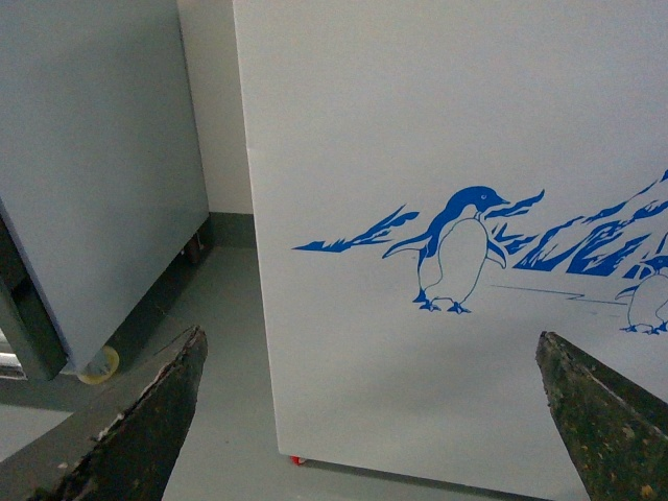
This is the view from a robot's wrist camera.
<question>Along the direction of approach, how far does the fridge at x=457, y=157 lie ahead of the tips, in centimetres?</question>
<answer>24 cm</answer>
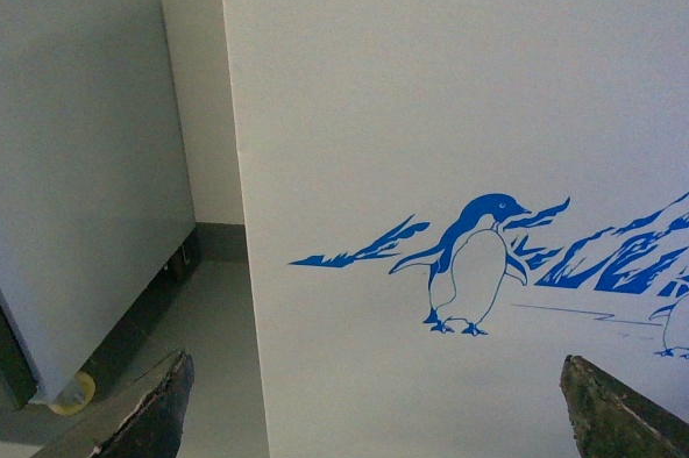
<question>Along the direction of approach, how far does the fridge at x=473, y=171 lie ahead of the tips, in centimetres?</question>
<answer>22 cm</answer>
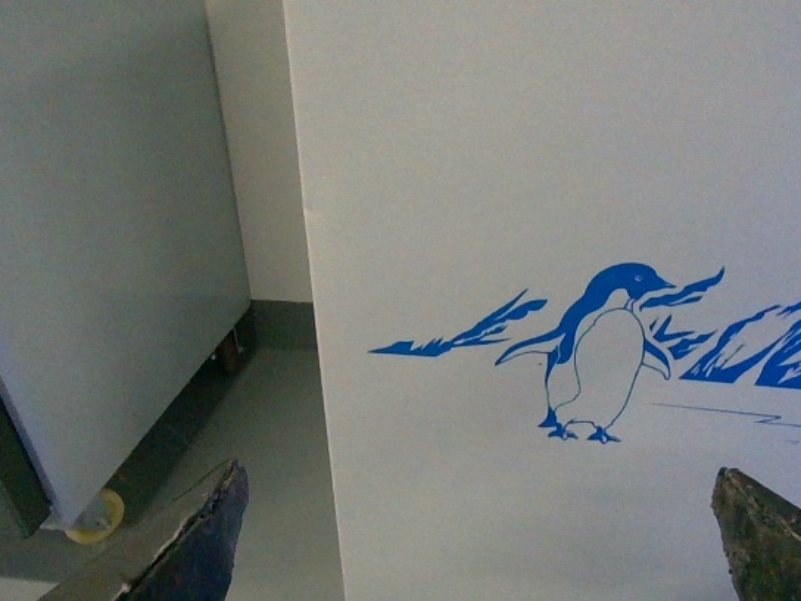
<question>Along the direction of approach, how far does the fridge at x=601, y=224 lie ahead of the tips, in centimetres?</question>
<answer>22 cm</answer>
